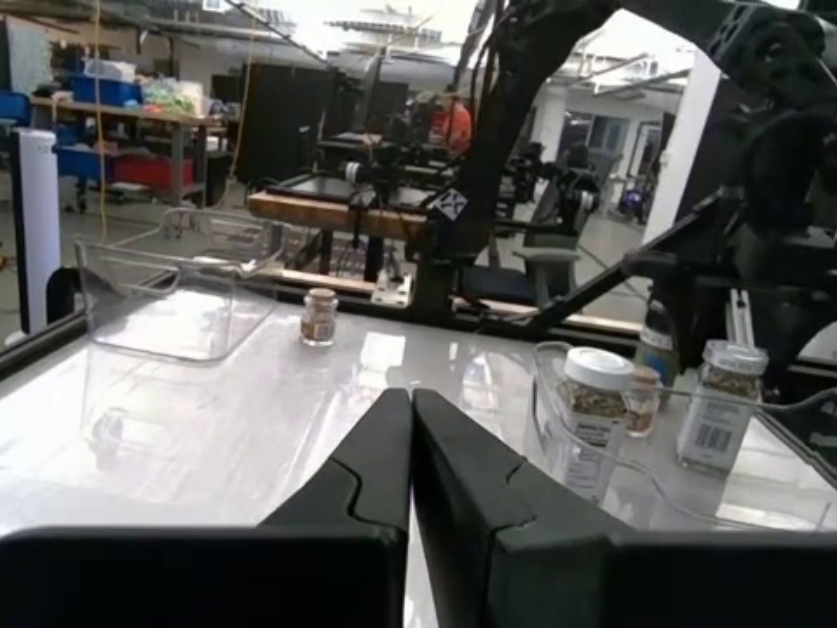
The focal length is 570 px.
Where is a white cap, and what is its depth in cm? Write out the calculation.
Pixel: (597, 368)
Edge pixels: (565, 361), (631, 376)
Size in pixels = √((631 − 565)² + (376 − 361)²) = 68 px
Real size ≈ 3.9 cm
Depth = focal length × real size / size in pixels = 570 × 3.9 / 68 = 32.7 cm
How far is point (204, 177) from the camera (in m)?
4.202
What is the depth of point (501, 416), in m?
0.537
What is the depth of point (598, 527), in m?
0.058
